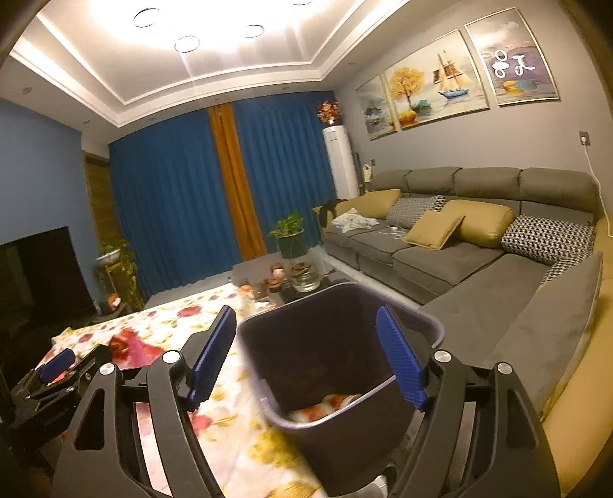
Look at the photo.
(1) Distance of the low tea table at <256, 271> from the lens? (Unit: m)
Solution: 1.85 meters.
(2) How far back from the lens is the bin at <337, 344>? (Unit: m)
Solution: 0.43 meters.
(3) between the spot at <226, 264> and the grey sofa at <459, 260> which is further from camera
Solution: The spot at <226, 264>.
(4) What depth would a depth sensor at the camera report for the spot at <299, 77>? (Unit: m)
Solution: 2.73 meters.
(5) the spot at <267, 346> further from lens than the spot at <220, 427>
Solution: Yes.
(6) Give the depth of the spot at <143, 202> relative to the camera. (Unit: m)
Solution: 2.77 meters.
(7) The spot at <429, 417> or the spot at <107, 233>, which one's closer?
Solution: The spot at <429, 417>.
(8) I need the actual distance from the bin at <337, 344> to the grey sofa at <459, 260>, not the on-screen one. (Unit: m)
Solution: 1.17 meters.
